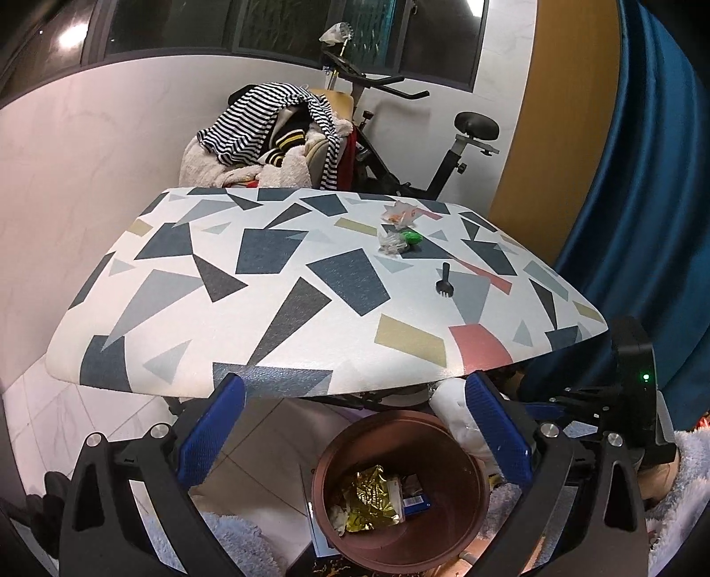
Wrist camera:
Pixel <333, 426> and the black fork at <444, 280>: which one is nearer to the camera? black fork at <444, 280>
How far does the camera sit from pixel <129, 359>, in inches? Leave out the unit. 8.4
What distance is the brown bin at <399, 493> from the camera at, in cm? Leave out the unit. 40.5
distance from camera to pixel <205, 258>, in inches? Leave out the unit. 14.6
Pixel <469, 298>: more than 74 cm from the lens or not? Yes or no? No.
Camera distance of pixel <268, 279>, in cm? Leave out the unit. 35.7
